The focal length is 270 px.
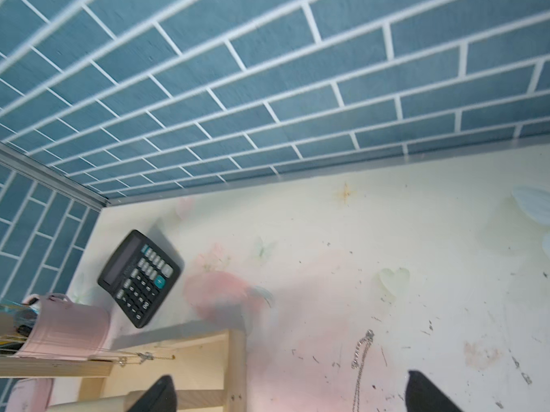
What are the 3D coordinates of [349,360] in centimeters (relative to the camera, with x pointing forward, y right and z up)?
(30.0, 8.7, -16.6)

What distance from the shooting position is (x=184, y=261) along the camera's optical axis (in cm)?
49.7

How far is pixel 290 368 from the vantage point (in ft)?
1.074

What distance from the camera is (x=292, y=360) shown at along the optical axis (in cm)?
33.1

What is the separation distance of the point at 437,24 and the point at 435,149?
16.4cm

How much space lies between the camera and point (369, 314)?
312 mm

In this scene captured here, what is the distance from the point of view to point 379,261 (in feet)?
1.094

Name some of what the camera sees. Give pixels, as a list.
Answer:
- necklace [357,380]

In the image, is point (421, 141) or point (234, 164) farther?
point (234, 164)

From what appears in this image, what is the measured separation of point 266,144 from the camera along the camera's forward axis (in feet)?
1.476

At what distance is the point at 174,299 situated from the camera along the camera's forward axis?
1.541 feet

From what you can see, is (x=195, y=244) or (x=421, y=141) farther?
(x=195, y=244)

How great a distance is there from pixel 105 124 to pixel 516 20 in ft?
1.813

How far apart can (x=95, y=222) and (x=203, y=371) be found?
1.916ft

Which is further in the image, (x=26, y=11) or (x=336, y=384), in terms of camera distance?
(x=26, y=11)

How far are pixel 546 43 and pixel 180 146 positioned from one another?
483mm

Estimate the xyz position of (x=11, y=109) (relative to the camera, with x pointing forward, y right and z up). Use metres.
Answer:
(0.500, -0.454, 0.153)

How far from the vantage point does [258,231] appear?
17.54 inches
